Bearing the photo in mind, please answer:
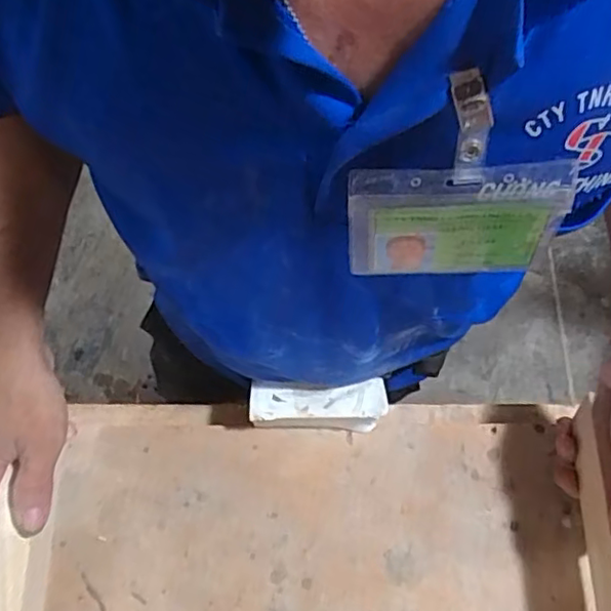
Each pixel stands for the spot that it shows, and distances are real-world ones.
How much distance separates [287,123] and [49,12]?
4.29 inches

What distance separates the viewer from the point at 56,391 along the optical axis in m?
0.477

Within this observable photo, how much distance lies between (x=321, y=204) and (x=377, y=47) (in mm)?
80

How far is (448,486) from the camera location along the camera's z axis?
0.580 metres

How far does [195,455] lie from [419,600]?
23.8cm

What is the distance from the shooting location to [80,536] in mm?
563

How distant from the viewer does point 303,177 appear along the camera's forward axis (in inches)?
11.28

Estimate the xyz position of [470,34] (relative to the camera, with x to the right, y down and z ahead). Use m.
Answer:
(0.059, -0.097, 0.225)

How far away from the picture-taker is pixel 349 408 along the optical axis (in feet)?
1.821

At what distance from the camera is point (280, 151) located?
0.901 feet

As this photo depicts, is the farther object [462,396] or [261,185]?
[462,396]

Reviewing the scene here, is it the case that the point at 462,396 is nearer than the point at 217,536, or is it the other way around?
the point at 217,536

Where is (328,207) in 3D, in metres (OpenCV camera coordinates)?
(0.011, -0.047, 0.301)

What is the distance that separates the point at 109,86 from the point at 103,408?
1.387 feet

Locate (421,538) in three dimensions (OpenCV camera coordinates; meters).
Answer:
(0.105, 0.210, 0.563)

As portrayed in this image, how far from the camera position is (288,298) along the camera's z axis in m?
0.402

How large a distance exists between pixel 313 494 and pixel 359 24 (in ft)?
1.450

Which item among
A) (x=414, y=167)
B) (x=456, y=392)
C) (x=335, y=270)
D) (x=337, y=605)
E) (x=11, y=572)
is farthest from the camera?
(x=456, y=392)

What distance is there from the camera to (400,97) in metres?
0.242

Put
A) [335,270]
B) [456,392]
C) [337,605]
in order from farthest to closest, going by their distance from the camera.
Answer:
[456,392] > [337,605] > [335,270]

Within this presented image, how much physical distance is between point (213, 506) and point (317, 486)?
3.81 inches

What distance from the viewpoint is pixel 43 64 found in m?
0.290
